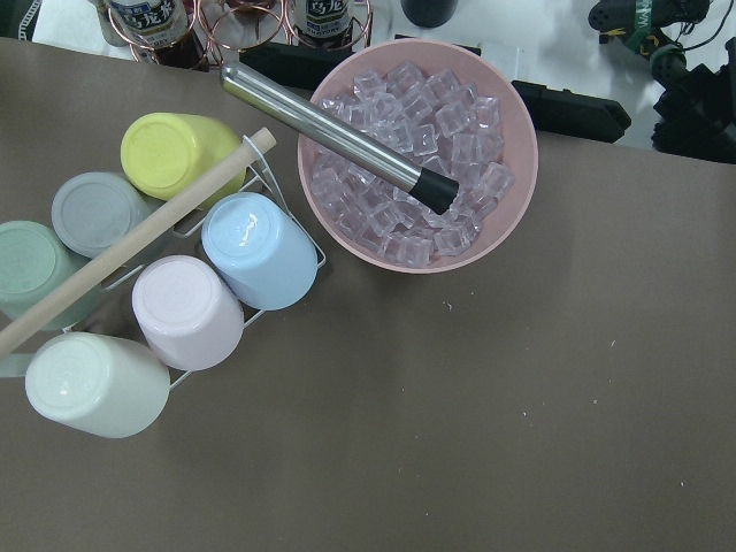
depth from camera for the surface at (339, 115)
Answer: Depth: 44.6cm.
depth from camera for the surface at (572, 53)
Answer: Depth: 66.7cm.
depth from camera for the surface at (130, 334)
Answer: Depth: 49.8cm.
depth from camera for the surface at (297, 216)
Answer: Depth: 52.0cm.
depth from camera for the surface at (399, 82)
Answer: Depth: 47.0cm.
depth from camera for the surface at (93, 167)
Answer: Depth: 51.4cm.
